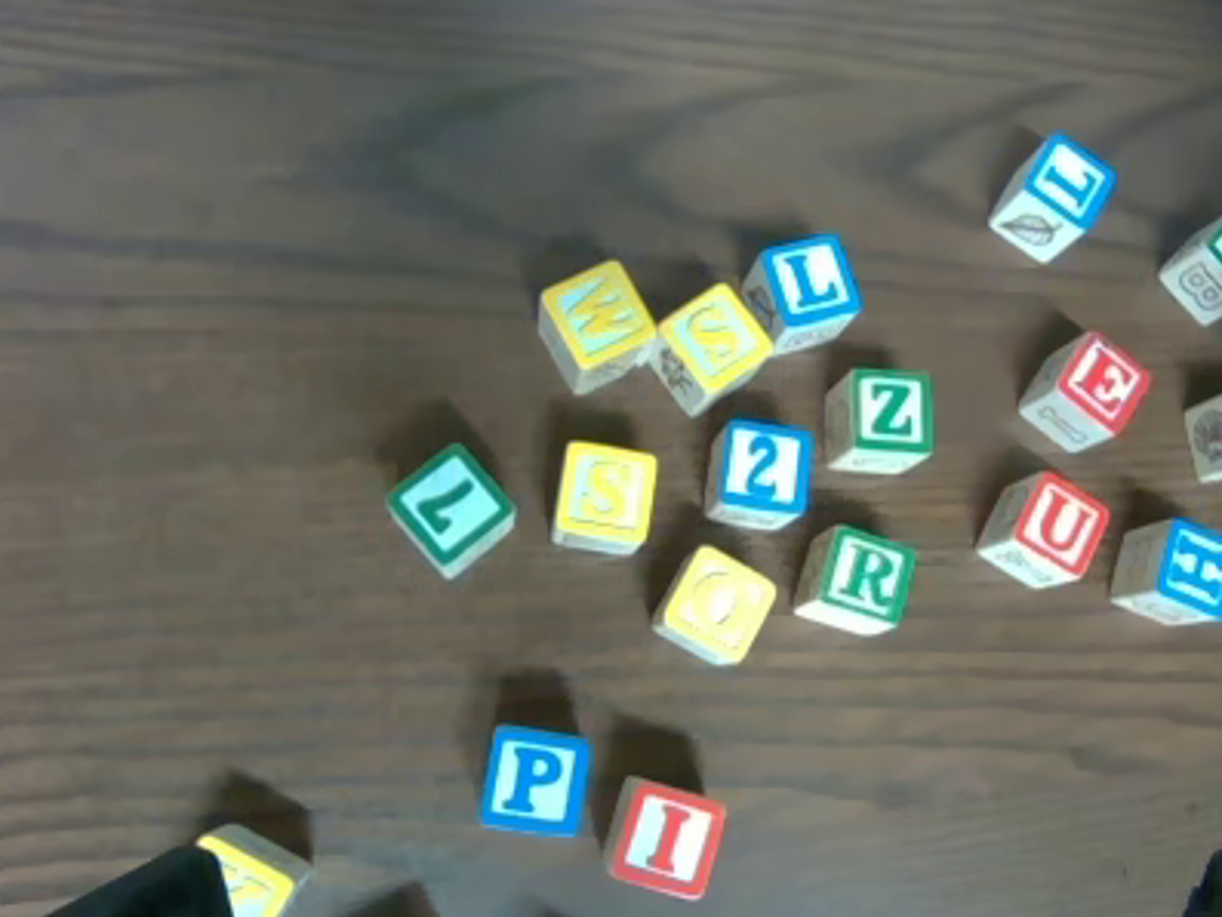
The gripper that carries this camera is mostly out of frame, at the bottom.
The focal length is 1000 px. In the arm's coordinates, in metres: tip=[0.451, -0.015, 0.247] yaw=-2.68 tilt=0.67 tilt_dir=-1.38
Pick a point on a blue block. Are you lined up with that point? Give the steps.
Blue block: at (540, 758)
Spot straight below the gripper: (546, 796)
Error right in the picture ≈ -0.002 m
Error up in the picture ≈ 0.011 m
Picture right, in the arm's axes = (cos(yaw), sin(yaw)) = (cos(-2.68), sin(-2.68)) = (-0.895, -0.445)
Picture up, in the arm's axes = (-sin(yaw), cos(yaw)) = (0.445, -0.895)
Move = error right × picture right + error up × picture up = -0.002 × (-0.895, -0.445) + 0.011 × (0.445, -0.895) = (0.007, -0.009) m
Goal = tip + move = (0.451, -0.015) + (0.007, -0.009) = (0.458, -0.024) m
Distance to move = √(0.007² + (-0.009)²) = 0.011 m
Lined up (within 0.02 m)? 0.011 < 0.02, so yes
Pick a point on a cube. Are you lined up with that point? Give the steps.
Cube: at (1051, 201)
Spot straight below the gripper: (546, 796)
Error right in the picture ≈ 0.182 m
Error up in the picture ≈ 0.220 m
Picture right, in the arm's axes = (cos(yaw), sin(yaw)) = (cos(-2.68), sin(-2.68)) = (-0.895, -0.445)
Picture up, in the arm's axes = (-sin(yaw), cos(yaw)) = (0.445, -0.895)
Move = error right × picture right + error up × picture up = 0.182 × (-0.895, -0.445) + 0.220 × (0.445, -0.895) = (-0.065, -0.278) m
Goal = tip + move = (0.451, -0.015) + (-0.065, -0.278) = (0.386, -0.293) m
Distance to move = √((-0.065)² + (-0.278)²) = 0.285 m
Lined up (within 0.02 m)? 0.285 ≥ 0.02, so no
